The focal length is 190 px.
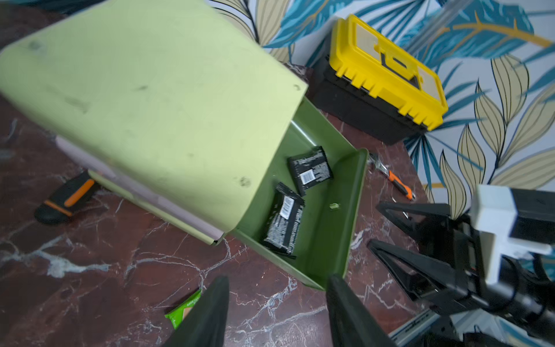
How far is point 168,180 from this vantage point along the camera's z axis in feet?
0.497

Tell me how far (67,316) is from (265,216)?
28.5 cm

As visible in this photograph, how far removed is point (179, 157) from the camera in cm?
15.2

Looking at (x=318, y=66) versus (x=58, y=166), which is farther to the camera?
(x=318, y=66)

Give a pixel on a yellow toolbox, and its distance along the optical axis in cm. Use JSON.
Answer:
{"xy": [387, 74], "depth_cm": 45.6}

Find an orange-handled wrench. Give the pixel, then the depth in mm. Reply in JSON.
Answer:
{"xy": [393, 180], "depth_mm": 590}

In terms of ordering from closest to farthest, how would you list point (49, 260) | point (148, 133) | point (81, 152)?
point (148, 133) → point (81, 152) → point (49, 260)

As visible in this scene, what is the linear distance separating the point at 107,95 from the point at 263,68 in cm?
14.8

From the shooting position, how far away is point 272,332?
0.333m

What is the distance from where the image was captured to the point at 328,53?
0.491 meters

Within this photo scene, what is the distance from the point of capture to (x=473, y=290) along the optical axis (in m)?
0.189

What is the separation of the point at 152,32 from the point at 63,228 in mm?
293

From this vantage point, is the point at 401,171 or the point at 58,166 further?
the point at 401,171

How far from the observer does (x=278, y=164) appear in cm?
27.4

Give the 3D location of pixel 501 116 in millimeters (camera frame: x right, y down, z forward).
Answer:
(606, -141, 520)

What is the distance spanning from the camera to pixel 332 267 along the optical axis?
214 millimetres

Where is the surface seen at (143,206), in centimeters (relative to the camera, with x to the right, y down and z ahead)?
(-19.6, 4.7, 28.6)

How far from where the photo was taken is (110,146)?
144 mm

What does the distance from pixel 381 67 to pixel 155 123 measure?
0.487 metres

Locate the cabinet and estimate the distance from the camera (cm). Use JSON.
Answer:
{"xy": [150, 105], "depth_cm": 15.4}

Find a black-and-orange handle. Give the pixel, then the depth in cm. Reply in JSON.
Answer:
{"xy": [64, 197], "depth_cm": 26.4}
